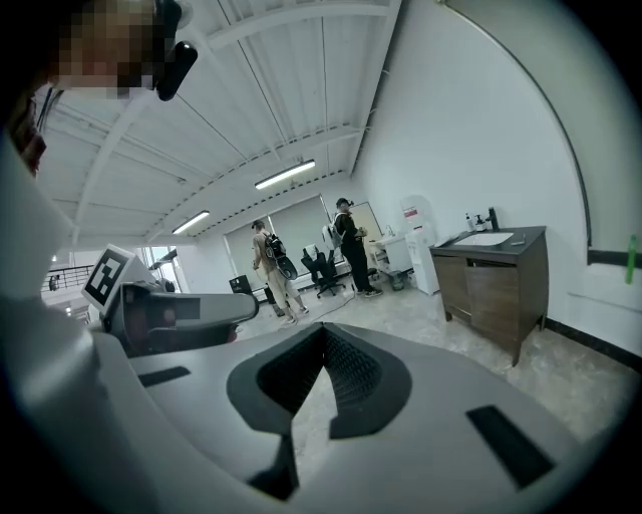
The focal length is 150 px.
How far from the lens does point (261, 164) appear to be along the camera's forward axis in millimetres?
2370

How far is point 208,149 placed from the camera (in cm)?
163.0

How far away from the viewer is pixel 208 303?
0.362ft

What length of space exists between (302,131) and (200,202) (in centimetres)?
262.2

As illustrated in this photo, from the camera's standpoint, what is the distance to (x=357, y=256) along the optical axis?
2534mm

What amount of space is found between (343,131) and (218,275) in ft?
18.518

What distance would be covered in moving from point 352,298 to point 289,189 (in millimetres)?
3587

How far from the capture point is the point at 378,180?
2801 mm

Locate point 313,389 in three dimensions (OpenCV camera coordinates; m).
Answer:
(-0.085, 1.154, 1.016)

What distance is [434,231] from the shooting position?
170.4cm

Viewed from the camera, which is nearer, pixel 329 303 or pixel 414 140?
pixel 414 140

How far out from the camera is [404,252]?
2477 mm

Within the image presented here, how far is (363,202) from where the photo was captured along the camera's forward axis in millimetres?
4218

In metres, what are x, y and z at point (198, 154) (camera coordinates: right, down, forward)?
(-1.864, -1.465, 1.610)

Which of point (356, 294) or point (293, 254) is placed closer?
point (356, 294)

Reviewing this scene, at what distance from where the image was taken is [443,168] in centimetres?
116.9

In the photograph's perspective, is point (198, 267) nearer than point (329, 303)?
No

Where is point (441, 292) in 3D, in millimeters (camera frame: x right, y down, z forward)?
(1118, 379, 1186)

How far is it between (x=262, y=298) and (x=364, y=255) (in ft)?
12.664

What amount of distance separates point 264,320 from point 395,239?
3158 mm

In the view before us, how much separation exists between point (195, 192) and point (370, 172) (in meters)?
3.774

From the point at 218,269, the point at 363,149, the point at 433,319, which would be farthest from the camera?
the point at 218,269

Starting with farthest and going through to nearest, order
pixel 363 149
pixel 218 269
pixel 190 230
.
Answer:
1. pixel 218 269
2. pixel 190 230
3. pixel 363 149
